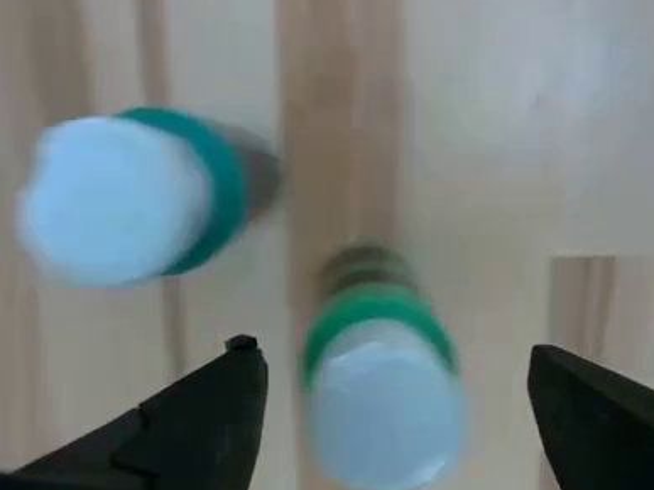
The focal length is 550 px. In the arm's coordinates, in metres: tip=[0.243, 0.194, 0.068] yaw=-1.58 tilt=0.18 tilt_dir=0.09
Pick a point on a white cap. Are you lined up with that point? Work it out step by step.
White cap: at (115, 198)
Where the gripper would land: (402, 364)
Gap right in the picture ~ -0.046 m
Gap up in the picture ~ 0.034 m
Picture right, in the arm's axes = (cos(yaw), sin(yaw)) = (cos(-1.58), sin(-1.58)) = (-0.009, -1.000)
Picture up, in the arm's axes = (-sin(yaw), cos(yaw)) = (1.000, -0.009)
Move = gap right * picture right + gap up * picture up = -0.046 * (-0.009, -1.000) + 0.034 * (1.000, -0.009) = (0.034, 0.046) m
New position = tip + move = (0.243, 0.194) + (0.034, 0.046) = (0.277, 0.240) m
Length of the move = sqrt(0.034**2 + 0.046**2) = 0.057 m
Lined up (within 0.02 m)? 0.057 >= 0.02, so no
